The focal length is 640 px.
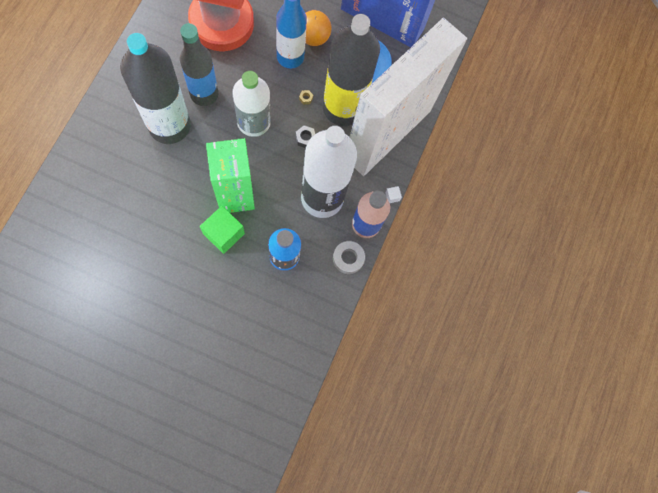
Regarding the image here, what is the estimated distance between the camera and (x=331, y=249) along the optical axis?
128.1 centimetres

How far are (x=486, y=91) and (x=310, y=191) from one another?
1.424 meters

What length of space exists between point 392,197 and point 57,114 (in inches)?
57.68

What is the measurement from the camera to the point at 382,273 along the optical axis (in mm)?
2166

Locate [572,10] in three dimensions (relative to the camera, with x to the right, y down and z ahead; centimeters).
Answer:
(94.6, -92.0, 247.9)

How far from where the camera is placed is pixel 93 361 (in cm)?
119.4

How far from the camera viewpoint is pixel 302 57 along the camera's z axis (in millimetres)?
1356

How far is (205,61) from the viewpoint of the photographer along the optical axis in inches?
46.98

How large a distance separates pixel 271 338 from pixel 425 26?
76.9 centimetres

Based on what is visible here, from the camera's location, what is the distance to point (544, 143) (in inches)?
91.73

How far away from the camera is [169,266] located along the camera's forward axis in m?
1.249

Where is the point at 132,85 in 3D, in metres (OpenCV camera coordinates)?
(-0.334, -0.274, 1.084)

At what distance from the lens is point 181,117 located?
1.241 meters

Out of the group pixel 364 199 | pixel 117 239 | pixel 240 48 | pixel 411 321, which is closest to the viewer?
pixel 364 199

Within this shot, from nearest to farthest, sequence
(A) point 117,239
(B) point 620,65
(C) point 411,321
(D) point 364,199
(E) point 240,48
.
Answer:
(D) point 364,199 → (A) point 117,239 → (E) point 240,48 → (C) point 411,321 → (B) point 620,65

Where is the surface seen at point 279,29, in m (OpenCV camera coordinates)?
(-0.098, -0.427, 1.251)

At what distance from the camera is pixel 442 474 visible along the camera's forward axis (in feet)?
6.627

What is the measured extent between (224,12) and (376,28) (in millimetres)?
340

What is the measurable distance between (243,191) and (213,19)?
0.395 m

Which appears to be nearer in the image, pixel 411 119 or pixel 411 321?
pixel 411 119

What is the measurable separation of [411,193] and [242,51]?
1.020 metres

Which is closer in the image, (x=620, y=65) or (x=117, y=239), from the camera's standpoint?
(x=117, y=239)
